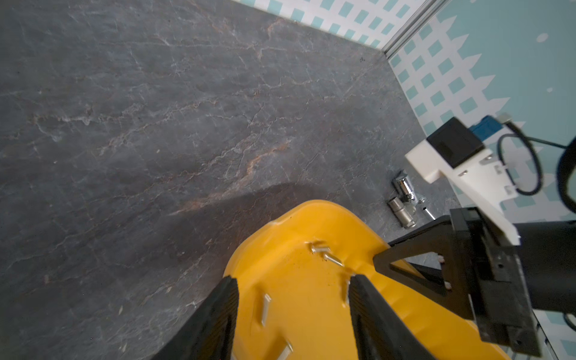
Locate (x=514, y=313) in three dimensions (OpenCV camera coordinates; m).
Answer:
(0.142, 0.082, 0.127)

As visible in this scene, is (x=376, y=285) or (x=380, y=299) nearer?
(x=380, y=299)

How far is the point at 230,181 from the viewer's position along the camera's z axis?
0.785 ft

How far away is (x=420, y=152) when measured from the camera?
0.561ft

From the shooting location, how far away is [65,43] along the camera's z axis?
207 millimetres

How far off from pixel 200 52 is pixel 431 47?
639 millimetres

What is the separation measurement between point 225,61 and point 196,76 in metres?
0.06

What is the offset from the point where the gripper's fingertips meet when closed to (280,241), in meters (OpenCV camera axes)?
(-0.010, 0.014, 0.117)

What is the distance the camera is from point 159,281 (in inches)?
6.92

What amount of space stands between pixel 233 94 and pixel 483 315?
0.33m

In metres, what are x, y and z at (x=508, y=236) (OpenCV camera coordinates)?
(0.148, 0.039, 0.136)

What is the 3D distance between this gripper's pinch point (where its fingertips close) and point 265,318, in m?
0.12

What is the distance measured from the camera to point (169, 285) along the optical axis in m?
0.18

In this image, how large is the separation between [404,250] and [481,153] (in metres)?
0.10

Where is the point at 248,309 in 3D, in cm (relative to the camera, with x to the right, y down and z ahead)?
(-3.8, 11.6, 18.6)

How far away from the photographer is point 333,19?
1.673 ft

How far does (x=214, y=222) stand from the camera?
0.704ft

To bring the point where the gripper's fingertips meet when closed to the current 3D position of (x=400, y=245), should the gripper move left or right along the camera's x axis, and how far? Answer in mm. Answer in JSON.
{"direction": "right", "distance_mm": 108}

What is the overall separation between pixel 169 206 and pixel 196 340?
0.553ft

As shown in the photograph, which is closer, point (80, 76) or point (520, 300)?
point (520, 300)

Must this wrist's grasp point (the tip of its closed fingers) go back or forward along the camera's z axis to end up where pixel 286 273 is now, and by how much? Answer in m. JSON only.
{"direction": "forward", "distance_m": 0.124}

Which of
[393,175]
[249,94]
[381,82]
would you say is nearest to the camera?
[249,94]

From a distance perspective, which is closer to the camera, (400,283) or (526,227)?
(526,227)

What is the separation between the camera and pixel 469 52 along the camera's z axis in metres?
0.51

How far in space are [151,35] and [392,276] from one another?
0.39m

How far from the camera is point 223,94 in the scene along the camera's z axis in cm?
27.9

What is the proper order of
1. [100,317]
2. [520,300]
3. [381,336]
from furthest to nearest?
[100,317] → [520,300] → [381,336]
